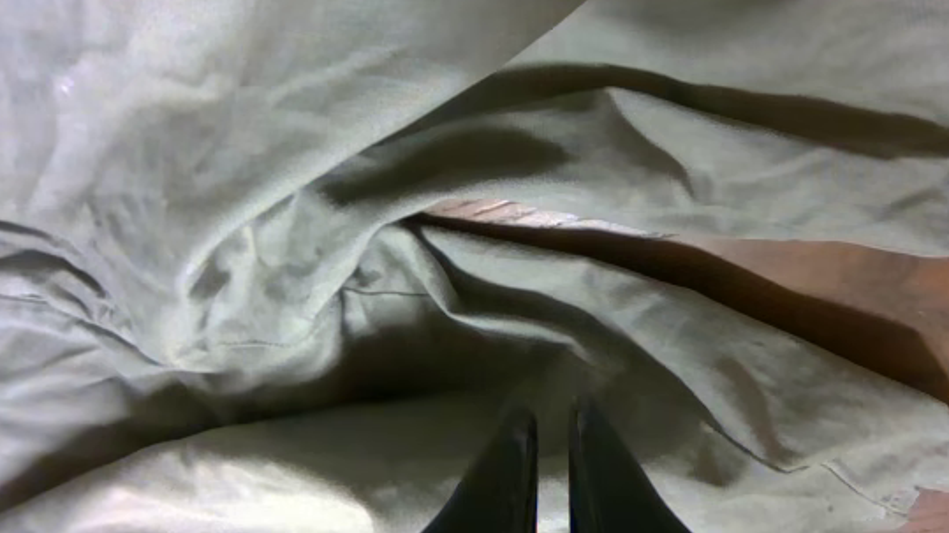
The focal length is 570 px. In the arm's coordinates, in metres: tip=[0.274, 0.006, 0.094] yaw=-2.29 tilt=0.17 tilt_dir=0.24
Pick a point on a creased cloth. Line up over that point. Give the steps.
Creased cloth: at (342, 127)
Going straight down, the gripper lands at: (593, 234)
Gap right in the picture ≈ -0.078 m
Gap up in the picture ≈ 0.036 m
Picture right, in the arm's axes = (cos(yaw), sin(yaw)) = (cos(-2.29), sin(-2.29)) = (-0.659, -0.752)
Picture up, in the arm's axes = (-sin(yaw), cos(yaw)) = (0.752, -0.659)
Move = gap right × picture right + gap up × picture up = -0.078 × (-0.659, -0.752) + 0.036 × (0.752, -0.659) = (0.078, 0.035) m
Target = tip + move = (0.274, 0.006) + (0.078, 0.035) = (0.352, 0.041) m
Distance to move = √(0.078² + 0.035²) = 0.085 m
Lined up before moving (within 0.02 m)? 0.085 ≥ 0.02, so no
